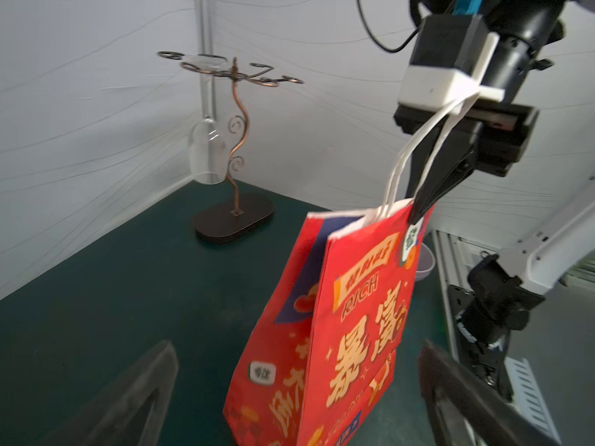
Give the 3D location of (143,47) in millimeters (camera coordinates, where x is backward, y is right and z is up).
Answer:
(-521, -329, 352)

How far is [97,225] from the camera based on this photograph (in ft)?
1.77

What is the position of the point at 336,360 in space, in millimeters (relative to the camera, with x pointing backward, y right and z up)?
(-185, 29, -93)

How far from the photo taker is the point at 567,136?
52.4 centimetres

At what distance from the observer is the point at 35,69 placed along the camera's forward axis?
1.226ft

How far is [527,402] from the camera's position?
0.39m

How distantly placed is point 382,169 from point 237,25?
0.52m

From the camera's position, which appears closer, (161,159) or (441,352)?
(441,352)

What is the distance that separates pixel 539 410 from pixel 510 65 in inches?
18.38

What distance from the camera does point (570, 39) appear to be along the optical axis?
453mm

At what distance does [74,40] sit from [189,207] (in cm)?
35.9

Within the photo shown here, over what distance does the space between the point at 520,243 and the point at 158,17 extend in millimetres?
793

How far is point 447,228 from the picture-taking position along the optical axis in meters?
0.71

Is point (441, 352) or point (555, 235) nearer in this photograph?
point (441, 352)

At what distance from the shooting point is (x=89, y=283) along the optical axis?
0.44m

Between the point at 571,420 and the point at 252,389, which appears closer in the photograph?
the point at 252,389

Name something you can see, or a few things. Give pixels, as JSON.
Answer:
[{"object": "white twisted-paper handles", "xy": [407, 154]}]

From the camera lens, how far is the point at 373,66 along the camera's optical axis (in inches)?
22.57
